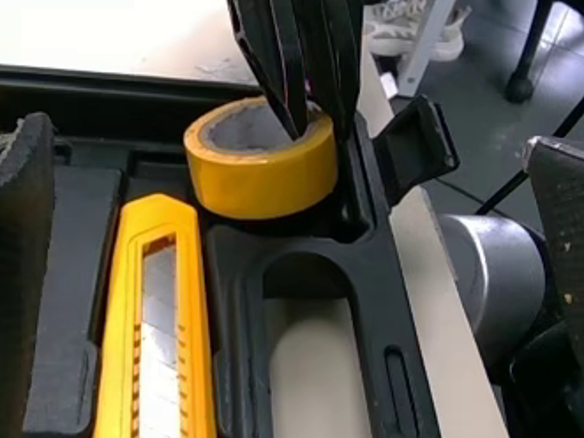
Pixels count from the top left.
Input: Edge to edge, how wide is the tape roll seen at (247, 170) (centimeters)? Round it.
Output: About 4 cm, judging by the image.
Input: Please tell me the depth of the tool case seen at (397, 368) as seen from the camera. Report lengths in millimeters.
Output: The depth is 178 mm.
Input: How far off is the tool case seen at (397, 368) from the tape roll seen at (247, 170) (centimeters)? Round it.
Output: About 7 cm.
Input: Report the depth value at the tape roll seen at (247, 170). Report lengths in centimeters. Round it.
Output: I'd estimate 20 cm.
